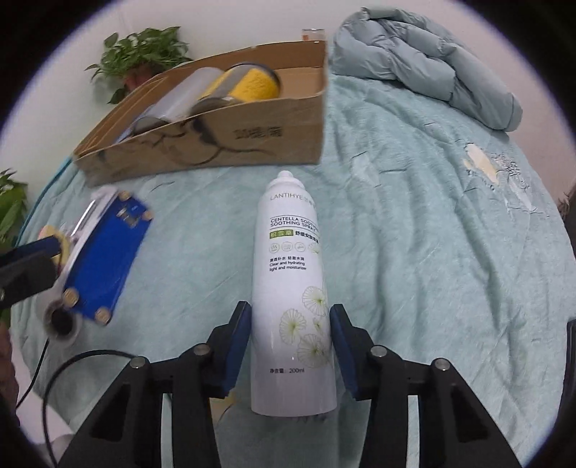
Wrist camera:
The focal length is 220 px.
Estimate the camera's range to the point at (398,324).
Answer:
Approx. 0.129 meters
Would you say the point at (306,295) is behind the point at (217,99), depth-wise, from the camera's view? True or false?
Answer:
False
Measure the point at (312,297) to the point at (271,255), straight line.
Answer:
Approx. 0.033 meters
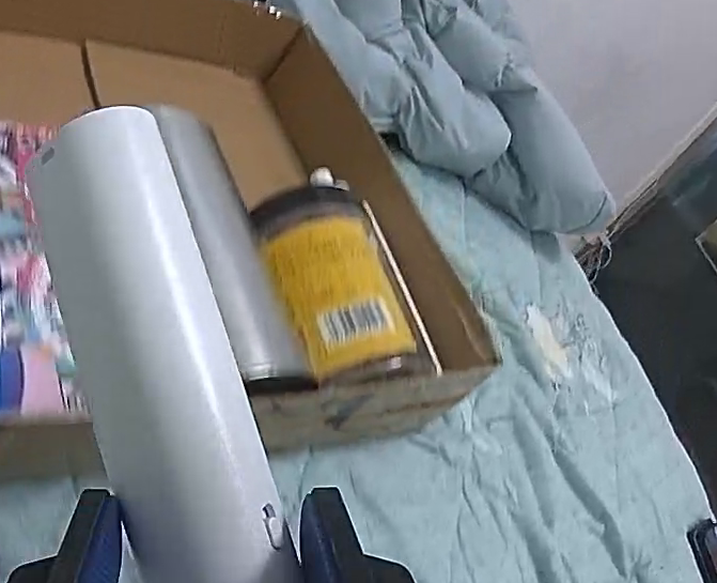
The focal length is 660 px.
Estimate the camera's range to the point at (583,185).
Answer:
Approx. 0.703 meters
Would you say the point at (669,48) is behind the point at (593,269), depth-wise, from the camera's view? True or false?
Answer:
False
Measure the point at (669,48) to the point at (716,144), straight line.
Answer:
Approx. 0.738 meters
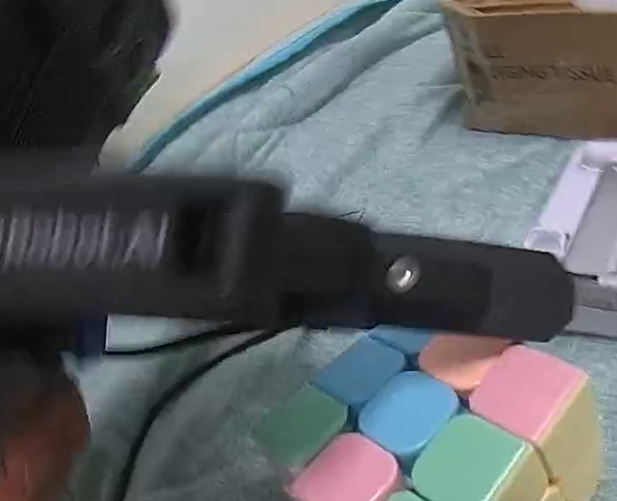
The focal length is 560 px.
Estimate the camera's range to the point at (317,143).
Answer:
Approx. 0.391 meters
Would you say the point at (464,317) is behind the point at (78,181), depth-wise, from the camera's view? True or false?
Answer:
True
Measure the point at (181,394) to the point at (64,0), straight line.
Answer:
Approx. 0.187 meters
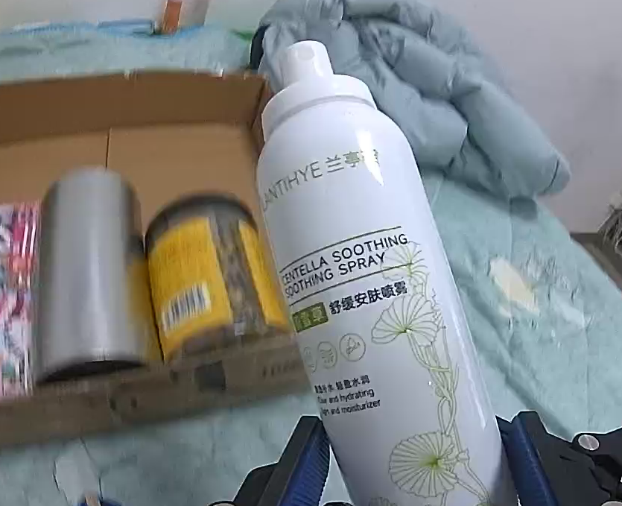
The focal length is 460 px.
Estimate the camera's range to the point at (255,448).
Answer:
Approx. 0.287 meters
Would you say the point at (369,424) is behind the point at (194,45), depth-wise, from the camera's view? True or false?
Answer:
False
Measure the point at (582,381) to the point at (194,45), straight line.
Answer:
Approx. 0.789 meters
